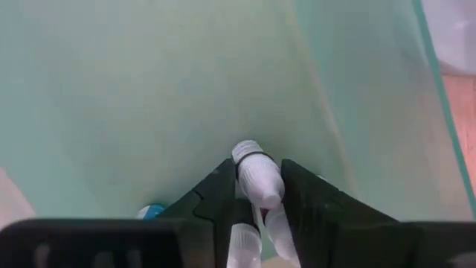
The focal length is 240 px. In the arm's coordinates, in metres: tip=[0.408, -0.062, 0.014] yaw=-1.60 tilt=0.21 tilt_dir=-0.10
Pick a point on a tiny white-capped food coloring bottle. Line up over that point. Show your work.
Tiny white-capped food coloring bottle: at (256, 175)
Where the gripper would land: (261, 175)
Error right in the picture ≈ -0.004 m
Error up in the picture ≈ 0.006 m
Picture right, in the arm's axes = (cos(yaw), sin(yaw)) = (cos(-1.60), sin(-1.60)) = (-0.029, -1.000)
Picture up, in the arm's axes = (-sin(yaw), cos(yaw)) = (1.000, -0.029)
Move = error right × picture right + error up × picture up = -0.004 × (-0.029, -1.000) + 0.006 × (1.000, -0.029) = (0.006, 0.004) m
Target = tip + move = (0.408, -0.062) + (0.006, 0.004) = (0.414, -0.058) m
Distance to move = √(0.006² + 0.004²) = 0.007 m
Lined up before moving (within 0.02 m)? 0.007 < 0.02, so yes
